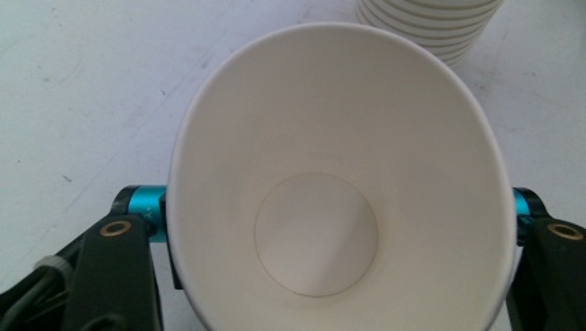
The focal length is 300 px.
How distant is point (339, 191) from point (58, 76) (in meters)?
0.173

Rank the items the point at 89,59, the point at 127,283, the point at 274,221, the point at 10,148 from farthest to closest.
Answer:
the point at 89,59 > the point at 10,148 > the point at 274,221 > the point at 127,283

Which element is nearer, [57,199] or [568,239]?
[568,239]

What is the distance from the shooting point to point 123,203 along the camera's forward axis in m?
0.082

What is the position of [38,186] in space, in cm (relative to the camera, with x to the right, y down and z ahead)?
(-12.3, 1.0, 14.3)

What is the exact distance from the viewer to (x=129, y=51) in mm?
182

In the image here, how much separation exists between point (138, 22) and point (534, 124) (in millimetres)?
244

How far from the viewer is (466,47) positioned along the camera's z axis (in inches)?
6.35

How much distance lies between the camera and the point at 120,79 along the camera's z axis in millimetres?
173

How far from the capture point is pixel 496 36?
0.628ft

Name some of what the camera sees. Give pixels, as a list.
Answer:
- single paper cup (332, 200)

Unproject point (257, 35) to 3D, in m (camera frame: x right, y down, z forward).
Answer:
(-0.022, -0.082, 0.188)

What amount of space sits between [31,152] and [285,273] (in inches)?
5.63

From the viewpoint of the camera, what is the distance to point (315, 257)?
0.121 m

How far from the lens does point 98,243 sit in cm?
6.4

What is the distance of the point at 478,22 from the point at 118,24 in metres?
0.210

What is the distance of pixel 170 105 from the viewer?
0.540 feet

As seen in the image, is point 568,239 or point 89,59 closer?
point 568,239
